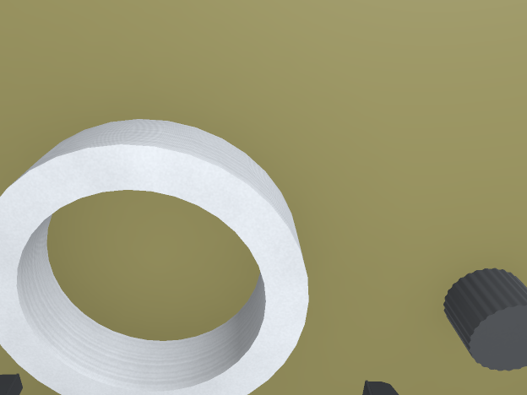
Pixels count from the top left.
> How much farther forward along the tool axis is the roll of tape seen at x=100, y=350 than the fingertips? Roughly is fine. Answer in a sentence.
Looking down the gripper's axis, the fingertips are behind the roll of tape seen at x=100, y=350 by 4cm.
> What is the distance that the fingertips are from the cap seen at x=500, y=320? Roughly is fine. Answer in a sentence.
The cap seen at x=500, y=320 sits 10cm from the gripper's fingertips.
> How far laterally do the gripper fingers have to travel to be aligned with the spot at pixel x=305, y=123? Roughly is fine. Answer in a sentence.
The arm's lateral step to align the jaws with the spot at pixel x=305, y=123 is 3cm to the right.
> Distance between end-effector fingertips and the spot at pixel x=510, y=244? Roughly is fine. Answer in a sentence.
The Euclidean distance from the gripper fingertips to the spot at pixel x=510, y=244 is 12cm.
